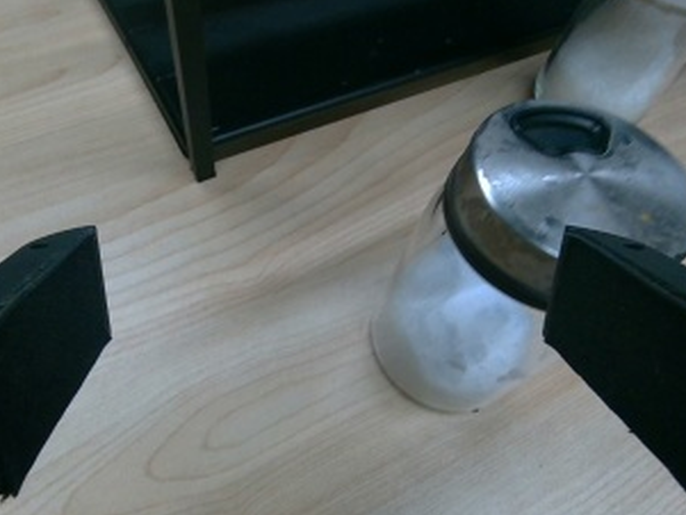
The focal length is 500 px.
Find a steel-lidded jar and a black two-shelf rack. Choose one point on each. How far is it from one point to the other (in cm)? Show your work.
Steel-lidded jar: pixel (559, 167), depth ≈ 11.6 cm
Black two-shelf rack: pixel (272, 51), depth ≈ 27.9 cm
Offset in the image plane ≈ 11.6 cm
Depth offset = 27.9 - 11.6 = 16.3 cm
Straight-line distance = √(offset in the image plane² + depth offset²) = √(11.6² + 16.3²) = 20.0 cm
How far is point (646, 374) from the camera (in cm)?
7.1
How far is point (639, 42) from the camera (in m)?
0.225
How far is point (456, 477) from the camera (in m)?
0.177
